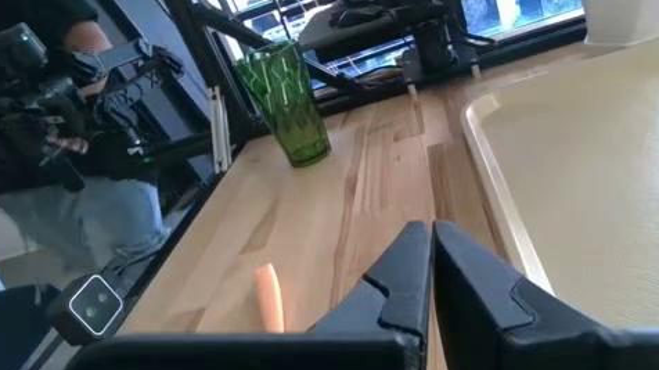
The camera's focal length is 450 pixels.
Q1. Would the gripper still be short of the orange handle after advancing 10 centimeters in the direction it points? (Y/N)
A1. Y

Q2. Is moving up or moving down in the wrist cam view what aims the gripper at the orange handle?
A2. Down

